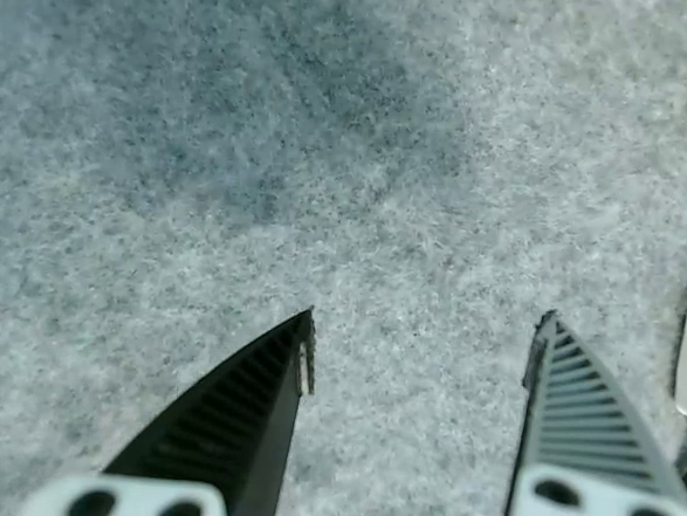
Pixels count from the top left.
1. does the spot at (665,511) sit closer to the lens than the spot at (50,391) does
Answer yes or no.
yes
2. How far into the scene is the spot at (71,444), counting from the camera? Round it. Reply in plain English.
The spot at (71,444) has a depth from the camera of 18 cm.
3. Roughly how far is the spot at (435,151) from the spot at (665,511) in the actual scene? Round it. Reply in plain English.
The spot at (665,511) lies at a distance from the spot at (435,151) of about 15 cm.
4. The spot at (558,93) is how far from the camera? Round it. Reply in plain English.
In camera coordinates, the spot at (558,93) has a depth of 21 cm.
5. The spot at (435,151) — depth? Round it. Reply in plain English.
From the lens, the spot at (435,151) is about 20 cm away.
6. camera to the spot at (376,222) distance pls
Round it. Reply in plain English.
The spot at (376,222) lies at roughly 20 cm from the camera.
7. Work out how far the spot at (311,259) is from the camera's viewpoint. Round it. Reply in plain English.
The distance from the camera to the spot at (311,259) is 19 cm.
